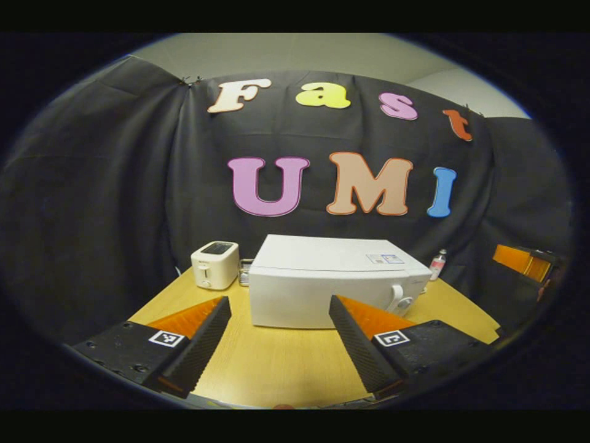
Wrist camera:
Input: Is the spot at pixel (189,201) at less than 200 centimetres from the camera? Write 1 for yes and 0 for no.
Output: 1
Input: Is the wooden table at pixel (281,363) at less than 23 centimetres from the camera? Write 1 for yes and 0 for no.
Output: 0
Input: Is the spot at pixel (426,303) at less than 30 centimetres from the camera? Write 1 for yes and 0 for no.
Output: 0
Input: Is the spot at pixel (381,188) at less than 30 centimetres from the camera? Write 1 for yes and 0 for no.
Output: 0
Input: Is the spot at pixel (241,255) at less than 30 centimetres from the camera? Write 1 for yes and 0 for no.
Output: 0
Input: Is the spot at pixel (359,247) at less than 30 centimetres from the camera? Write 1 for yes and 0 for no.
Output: 0
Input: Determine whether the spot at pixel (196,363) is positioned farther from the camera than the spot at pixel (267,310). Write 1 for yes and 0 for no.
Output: 0
